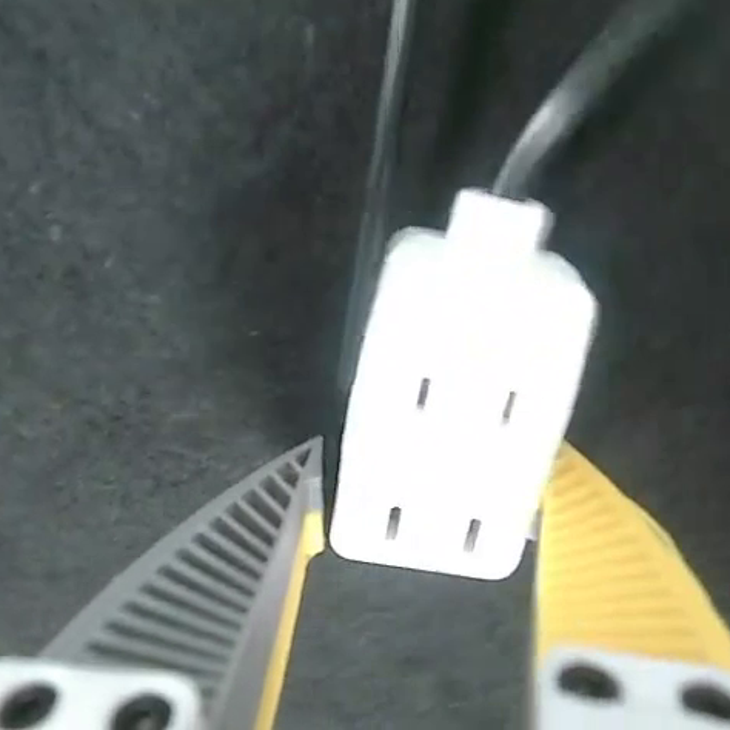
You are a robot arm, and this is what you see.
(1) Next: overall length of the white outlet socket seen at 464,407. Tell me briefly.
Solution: 5.5 cm.
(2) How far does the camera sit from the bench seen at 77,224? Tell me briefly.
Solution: Around 10.6 cm.
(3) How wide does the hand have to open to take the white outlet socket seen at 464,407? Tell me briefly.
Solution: 2.9 cm, roughly.
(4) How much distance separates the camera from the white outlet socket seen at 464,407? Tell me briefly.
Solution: Roughly 9.3 cm.
